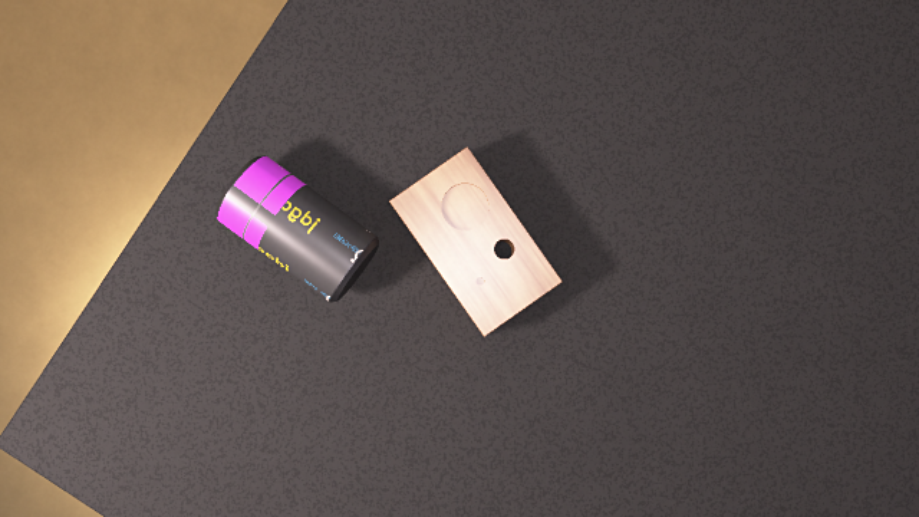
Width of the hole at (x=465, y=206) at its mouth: 39 millimeters
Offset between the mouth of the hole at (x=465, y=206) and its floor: 4 millimeters
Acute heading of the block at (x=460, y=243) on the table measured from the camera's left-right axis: 55°
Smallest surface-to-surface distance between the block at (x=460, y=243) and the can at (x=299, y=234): 24 millimeters
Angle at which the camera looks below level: 88°
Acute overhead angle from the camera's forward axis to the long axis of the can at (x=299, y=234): 59°
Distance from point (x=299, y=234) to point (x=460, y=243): 129 millimeters
